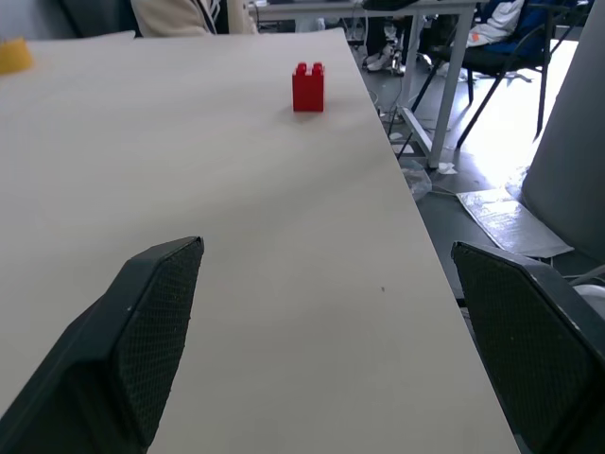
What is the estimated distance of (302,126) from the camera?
0.372 metres

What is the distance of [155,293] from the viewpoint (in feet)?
0.230

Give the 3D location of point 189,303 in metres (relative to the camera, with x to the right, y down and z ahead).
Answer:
(-0.028, 0.019, 0.093)

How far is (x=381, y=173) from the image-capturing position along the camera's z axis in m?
0.297

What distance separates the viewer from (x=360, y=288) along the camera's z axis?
0.653 feet

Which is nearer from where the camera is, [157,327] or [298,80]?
[157,327]

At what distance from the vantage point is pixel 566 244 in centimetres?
111.6

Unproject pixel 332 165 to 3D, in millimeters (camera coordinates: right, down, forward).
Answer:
(25, -51, 309)

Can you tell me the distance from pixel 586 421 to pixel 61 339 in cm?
8.6

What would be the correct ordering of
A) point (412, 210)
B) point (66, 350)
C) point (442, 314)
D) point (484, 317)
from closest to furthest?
point (66, 350)
point (484, 317)
point (442, 314)
point (412, 210)

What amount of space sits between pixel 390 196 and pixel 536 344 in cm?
20.9

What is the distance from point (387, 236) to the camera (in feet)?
0.768

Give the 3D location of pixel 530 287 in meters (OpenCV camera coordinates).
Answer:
(0.044, 0.011, 0.071)

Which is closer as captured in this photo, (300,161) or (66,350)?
(66,350)

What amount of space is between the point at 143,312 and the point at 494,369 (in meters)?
0.073

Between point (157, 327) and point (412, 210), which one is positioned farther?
point (412, 210)

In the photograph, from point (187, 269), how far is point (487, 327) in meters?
0.071

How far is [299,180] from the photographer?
0.959 feet

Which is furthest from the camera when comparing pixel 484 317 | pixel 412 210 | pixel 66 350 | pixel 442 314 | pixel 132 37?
pixel 132 37

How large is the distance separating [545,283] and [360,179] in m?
0.227

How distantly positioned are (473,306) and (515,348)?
2.0 centimetres

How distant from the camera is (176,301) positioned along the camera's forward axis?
0.266ft

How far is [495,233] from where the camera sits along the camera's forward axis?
1174mm
